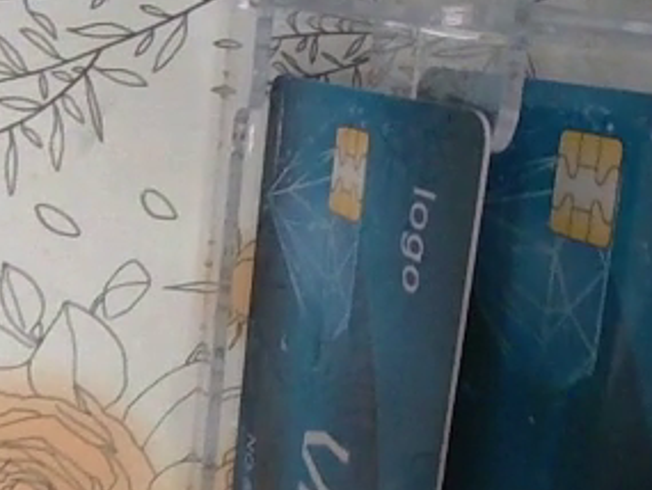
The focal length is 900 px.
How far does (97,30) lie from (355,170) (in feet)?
0.16

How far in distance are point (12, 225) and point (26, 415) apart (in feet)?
0.10

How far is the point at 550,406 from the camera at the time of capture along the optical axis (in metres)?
0.09

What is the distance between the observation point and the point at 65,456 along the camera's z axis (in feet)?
0.48

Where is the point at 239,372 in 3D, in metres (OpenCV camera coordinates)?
(-0.014, 0.020, 0.143)

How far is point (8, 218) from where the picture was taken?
13.8 cm

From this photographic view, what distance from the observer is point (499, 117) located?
3.74 inches

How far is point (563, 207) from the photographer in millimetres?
91

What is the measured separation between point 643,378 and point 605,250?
0.01 m

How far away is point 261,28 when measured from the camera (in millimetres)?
132

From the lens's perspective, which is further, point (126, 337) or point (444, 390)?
point (126, 337)

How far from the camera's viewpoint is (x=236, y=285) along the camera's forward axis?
0.14 meters

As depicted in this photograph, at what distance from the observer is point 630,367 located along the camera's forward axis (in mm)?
85

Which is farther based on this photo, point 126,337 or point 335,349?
point 126,337

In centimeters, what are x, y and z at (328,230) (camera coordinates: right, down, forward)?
(0.0, -0.2, 11.3)

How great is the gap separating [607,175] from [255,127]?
0.205 ft

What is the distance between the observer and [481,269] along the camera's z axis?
102mm

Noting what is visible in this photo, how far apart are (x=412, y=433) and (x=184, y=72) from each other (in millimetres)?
66

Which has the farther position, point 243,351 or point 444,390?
point 243,351

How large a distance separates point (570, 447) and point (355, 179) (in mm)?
39

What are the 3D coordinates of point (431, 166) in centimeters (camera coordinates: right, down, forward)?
(1.1, -0.8, 9.4)
